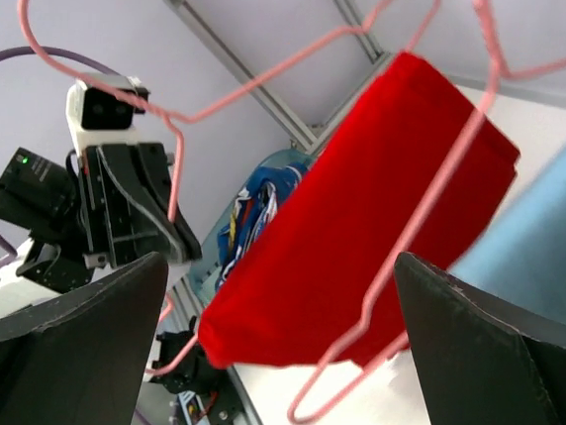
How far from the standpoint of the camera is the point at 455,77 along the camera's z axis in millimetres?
787

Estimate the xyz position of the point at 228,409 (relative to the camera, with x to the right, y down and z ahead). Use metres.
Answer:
(-0.096, 0.344, 0.680)

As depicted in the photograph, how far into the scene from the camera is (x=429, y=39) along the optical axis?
0.76 metres

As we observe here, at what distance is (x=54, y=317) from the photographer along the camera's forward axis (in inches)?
3.35

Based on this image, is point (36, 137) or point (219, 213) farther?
point (219, 213)

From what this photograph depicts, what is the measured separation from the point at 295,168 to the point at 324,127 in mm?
229

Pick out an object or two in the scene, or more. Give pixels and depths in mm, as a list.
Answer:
- trousers (369, 203): 327 mm

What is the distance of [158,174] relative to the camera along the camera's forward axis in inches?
12.45

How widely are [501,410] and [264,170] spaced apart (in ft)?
1.89

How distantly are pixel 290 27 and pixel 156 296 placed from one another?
0.82 metres

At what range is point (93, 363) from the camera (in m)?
0.09

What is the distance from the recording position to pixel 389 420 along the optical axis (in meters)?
0.52

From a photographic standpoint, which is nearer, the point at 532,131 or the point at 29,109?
the point at 532,131

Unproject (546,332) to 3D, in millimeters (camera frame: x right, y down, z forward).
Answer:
(52, 24, 75)

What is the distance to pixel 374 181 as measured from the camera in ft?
1.06

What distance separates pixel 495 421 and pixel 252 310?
0.26 m

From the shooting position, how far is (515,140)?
2.047 ft

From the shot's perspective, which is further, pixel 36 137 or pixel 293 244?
pixel 36 137
